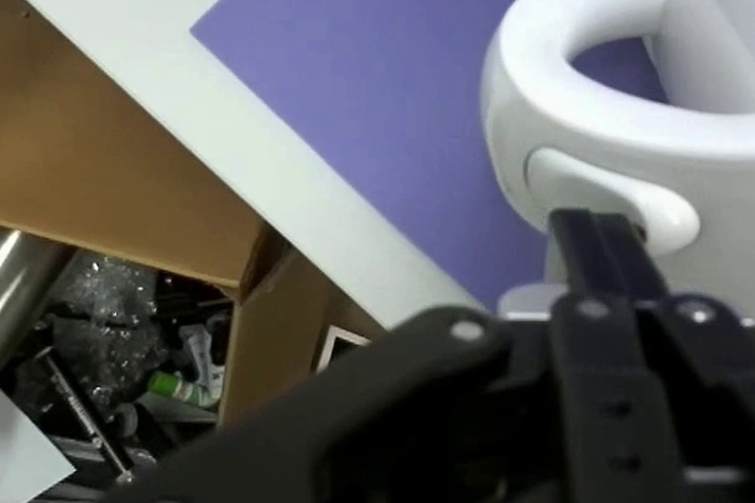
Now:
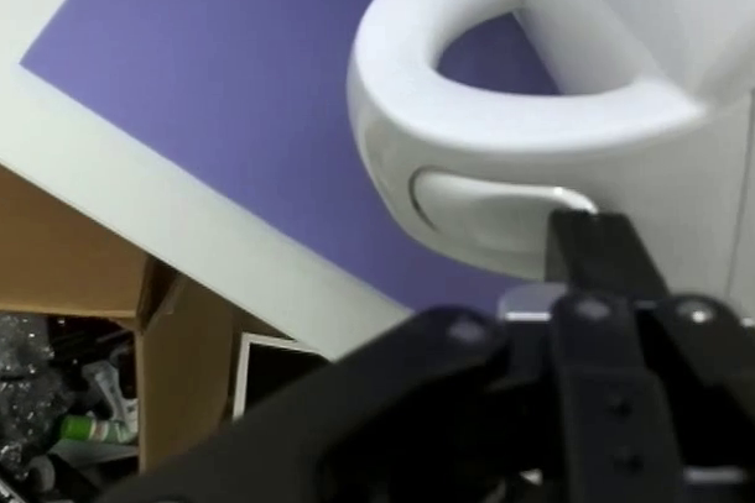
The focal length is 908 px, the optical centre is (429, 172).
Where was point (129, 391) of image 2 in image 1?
[218, 358]
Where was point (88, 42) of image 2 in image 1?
[254, 21]
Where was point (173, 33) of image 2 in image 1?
[331, 23]
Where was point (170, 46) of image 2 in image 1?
[326, 34]
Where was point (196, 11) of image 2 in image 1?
[355, 6]
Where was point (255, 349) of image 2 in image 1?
[340, 344]
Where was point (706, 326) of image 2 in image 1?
on the gripper
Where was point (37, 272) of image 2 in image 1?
[158, 229]
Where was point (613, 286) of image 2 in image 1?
on the gripper
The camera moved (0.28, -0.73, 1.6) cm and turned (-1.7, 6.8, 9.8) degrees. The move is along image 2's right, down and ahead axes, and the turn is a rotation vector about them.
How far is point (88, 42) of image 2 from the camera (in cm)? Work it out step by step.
Match in image 1: (254, 21)
Lens distortion: small
Without the rotation = (254, 21) rotated by (1.7, -6.8, -9.8) degrees = (112, 31)
Shift in x = 112 - 88 = 24 px
Pixels from centre = 112 - 429 = -317 px
Depth = (focal length · move right - pixels from centre · move ahead) / shift = (908 · 0.28 - (-317) · 1.6) / 24 = (254.24 - (-507.2)) / 24 = 761.44 / 24 = 31.7 cm
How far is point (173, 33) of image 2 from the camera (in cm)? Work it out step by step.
Match in image 1: (331, 23)
Lens distortion: small
Without the rotation = (331, 23) rotated by (1.7, -6.8, -9.8) degrees = (193, 20)
Shift in x = 193 - 173 = 20 px
Pixels from centre = 193 - 429 = -236 px
Depth = (focal length · move right - pixels from centre · move ahead) / shift = (908 · 0.28 - (-236) · 1.6) / 20 = (254.24 - (-377.6)) / 20 = 631.84 / 20 = 31.6 cm
